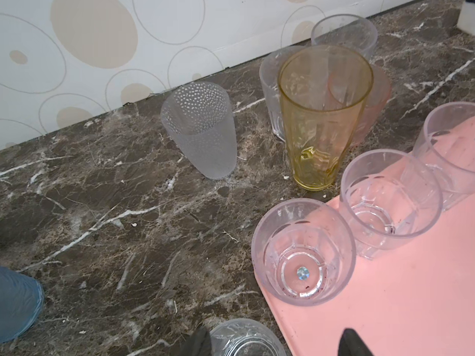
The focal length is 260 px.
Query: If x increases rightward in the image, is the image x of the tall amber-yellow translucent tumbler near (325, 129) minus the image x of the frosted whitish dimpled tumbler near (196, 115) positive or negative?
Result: positive
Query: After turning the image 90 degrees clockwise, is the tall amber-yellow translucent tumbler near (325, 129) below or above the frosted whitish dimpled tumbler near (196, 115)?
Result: below
